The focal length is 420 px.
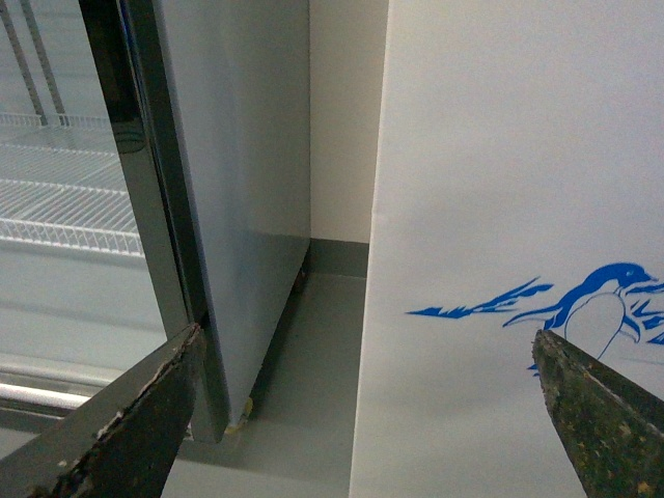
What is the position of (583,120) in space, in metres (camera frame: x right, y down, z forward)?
(0.140, -0.074, 0.228)

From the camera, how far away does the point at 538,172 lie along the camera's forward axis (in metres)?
0.247

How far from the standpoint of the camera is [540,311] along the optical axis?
0.979 feet

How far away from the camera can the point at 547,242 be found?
26.9 cm

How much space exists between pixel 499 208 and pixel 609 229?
70 mm

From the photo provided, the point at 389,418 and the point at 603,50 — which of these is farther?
the point at 389,418

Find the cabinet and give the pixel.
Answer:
(245, 208)

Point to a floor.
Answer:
(312, 364)

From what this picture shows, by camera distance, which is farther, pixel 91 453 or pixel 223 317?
pixel 223 317

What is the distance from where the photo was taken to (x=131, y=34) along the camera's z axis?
0.943ft

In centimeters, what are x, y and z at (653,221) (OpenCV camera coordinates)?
(19.7, -2.1, 25.1)

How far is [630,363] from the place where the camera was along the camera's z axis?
313mm

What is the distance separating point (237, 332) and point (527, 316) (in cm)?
38.6

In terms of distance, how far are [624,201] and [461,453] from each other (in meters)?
0.285

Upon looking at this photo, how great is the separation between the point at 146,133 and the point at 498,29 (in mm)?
259

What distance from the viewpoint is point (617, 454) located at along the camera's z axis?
0.074m

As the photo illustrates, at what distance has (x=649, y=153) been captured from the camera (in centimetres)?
23.2

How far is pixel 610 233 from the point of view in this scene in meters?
0.260

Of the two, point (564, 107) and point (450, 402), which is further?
point (450, 402)
